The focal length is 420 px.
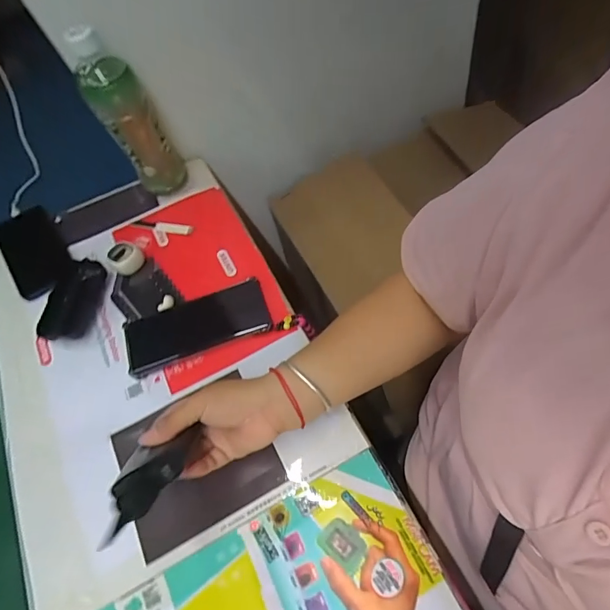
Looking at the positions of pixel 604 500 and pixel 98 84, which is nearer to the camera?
pixel 604 500

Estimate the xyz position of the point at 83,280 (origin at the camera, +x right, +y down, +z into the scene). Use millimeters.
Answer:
(-272, -27, 578)

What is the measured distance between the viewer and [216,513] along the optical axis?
0.41 m

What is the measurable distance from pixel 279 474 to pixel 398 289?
220 millimetres

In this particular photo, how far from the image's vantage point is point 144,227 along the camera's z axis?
0.62 metres

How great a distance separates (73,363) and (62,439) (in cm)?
9.0

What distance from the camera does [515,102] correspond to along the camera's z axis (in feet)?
3.55

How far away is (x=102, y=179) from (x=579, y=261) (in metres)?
1.12

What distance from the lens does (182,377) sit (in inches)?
19.52

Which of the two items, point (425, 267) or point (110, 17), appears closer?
point (425, 267)

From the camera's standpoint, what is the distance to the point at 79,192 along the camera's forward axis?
1137 millimetres

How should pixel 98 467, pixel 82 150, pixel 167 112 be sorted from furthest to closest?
pixel 82 150, pixel 167 112, pixel 98 467

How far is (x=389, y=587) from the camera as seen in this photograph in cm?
34.2

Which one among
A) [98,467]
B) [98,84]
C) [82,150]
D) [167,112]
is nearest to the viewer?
[98,467]

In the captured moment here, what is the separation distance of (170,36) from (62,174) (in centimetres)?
71.5

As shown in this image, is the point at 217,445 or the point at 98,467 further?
the point at 98,467

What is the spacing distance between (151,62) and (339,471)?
52.7 cm

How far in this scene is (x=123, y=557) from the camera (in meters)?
0.40

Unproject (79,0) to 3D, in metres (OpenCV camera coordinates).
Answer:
(-0.226, -0.311, 0.494)

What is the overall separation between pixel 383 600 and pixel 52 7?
68.2 cm

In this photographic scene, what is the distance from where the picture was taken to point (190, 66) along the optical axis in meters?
0.56

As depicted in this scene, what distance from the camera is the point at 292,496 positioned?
401 mm

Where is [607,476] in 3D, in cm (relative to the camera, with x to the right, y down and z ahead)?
(17.3, 9.8, 21.2)
